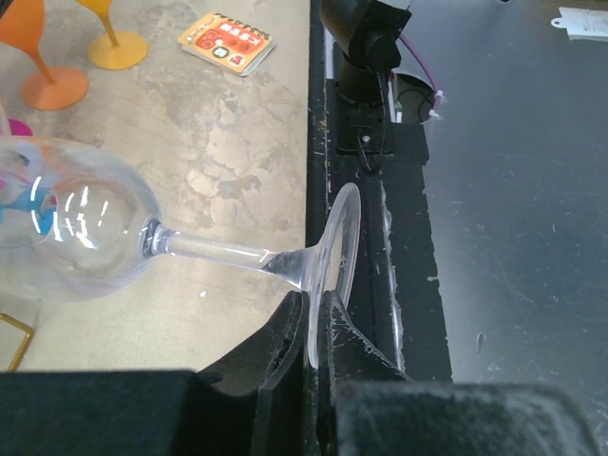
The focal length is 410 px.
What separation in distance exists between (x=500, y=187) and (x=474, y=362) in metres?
0.213

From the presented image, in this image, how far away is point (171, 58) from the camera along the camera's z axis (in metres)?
0.560

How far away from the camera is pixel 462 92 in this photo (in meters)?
0.541

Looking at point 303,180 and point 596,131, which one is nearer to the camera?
point 303,180

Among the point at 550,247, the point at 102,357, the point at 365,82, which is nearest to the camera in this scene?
the point at 102,357

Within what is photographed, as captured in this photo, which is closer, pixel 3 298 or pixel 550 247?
pixel 3 298

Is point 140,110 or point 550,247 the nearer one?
point 550,247

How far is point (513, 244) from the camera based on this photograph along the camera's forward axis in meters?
0.428

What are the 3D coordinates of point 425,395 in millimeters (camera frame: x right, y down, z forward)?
(10, 14, 32)

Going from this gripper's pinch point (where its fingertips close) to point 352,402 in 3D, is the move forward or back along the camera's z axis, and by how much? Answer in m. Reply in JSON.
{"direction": "back", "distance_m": 0.116}

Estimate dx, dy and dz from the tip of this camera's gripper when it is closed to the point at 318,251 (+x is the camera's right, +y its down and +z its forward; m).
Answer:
(0.001, -0.018, 0.001)

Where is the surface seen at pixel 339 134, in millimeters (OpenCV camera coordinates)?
(44, -112, 489)

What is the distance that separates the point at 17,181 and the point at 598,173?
0.582 m

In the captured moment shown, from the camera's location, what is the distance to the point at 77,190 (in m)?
0.155

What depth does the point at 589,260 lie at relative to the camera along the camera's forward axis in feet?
1.384

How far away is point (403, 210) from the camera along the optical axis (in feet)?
1.456

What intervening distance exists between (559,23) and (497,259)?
473 millimetres

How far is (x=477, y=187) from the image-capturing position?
46.5 centimetres

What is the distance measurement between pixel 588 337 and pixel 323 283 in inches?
14.90

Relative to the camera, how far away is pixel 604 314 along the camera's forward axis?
392mm

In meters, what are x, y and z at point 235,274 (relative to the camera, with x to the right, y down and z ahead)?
(-0.067, 0.046, 0.410)

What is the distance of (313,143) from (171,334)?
0.265 meters

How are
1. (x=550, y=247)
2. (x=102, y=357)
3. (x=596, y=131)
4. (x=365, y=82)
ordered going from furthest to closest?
1. (x=596, y=131)
2. (x=365, y=82)
3. (x=550, y=247)
4. (x=102, y=357)

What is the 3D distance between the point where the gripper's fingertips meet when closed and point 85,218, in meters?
0.089

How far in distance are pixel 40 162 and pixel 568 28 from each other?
0.763m

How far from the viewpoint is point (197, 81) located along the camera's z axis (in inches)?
21.27

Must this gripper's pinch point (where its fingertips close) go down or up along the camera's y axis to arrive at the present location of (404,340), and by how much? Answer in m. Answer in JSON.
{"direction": "down", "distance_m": 0.079}
